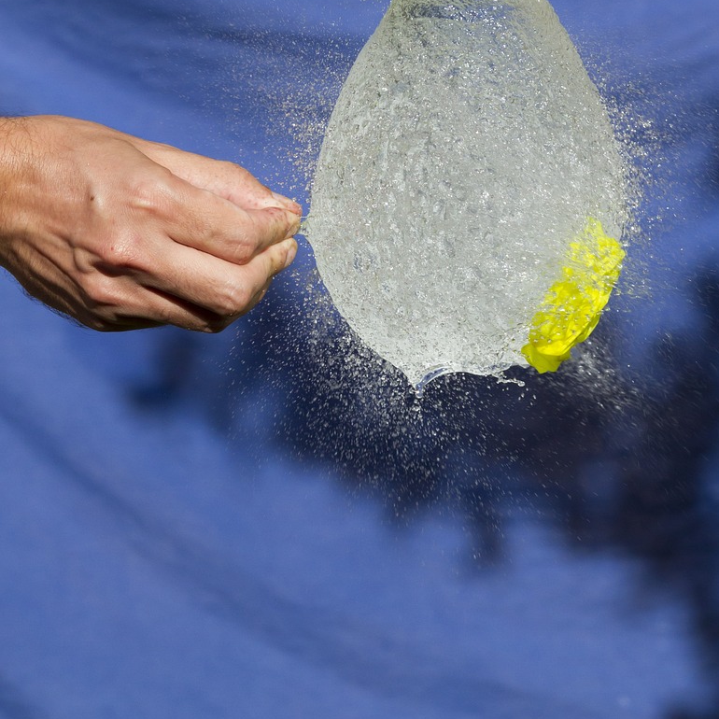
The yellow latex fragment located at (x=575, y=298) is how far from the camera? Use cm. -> 71.6 centimetres
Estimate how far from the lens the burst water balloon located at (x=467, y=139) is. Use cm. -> 70.8 centimetres
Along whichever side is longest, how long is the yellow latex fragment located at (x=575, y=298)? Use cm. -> 6.3 centimetres
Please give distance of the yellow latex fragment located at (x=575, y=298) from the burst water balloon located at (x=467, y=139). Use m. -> 0.079 metres
